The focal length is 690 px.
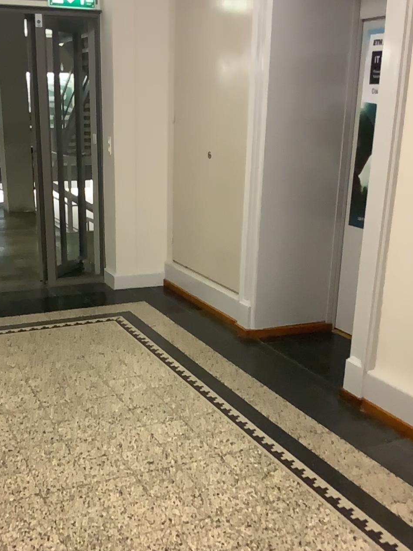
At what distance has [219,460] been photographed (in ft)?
9.82

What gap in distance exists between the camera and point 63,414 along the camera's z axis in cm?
338

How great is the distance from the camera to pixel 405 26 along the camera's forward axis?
10.1ft

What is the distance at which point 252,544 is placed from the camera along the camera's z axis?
7.88 ft

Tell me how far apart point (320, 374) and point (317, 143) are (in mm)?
1498

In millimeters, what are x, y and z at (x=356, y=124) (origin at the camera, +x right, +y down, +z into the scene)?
(935, -943, 4455)

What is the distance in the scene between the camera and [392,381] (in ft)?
11.1

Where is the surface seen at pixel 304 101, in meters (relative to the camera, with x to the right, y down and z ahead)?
(0.60, -1.07, 4.38)

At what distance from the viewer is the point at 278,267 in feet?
14.9

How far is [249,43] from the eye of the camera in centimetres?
427

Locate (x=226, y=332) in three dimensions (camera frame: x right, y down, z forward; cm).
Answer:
(13, 38, 459)

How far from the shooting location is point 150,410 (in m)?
3.45

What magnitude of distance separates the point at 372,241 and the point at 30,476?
1.94 metres

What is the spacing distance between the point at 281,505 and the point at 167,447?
0.65 m

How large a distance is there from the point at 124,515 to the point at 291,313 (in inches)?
94.9

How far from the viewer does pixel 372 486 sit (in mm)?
2809
